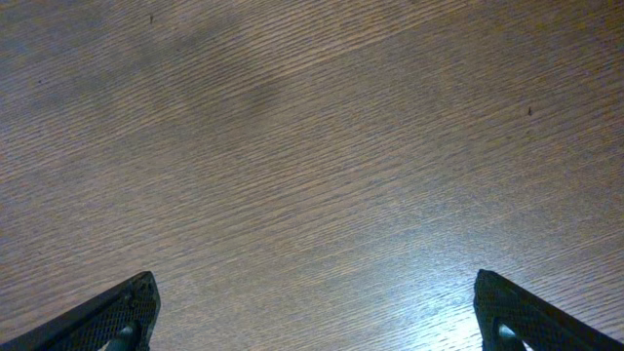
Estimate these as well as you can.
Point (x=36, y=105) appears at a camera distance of 213 mm.
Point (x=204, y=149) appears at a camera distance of 213 mm.
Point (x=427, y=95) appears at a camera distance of 210 mm.
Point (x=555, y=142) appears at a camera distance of 210 mm.
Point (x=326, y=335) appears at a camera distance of 214 mm.
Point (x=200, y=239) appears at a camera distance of 214 mm.
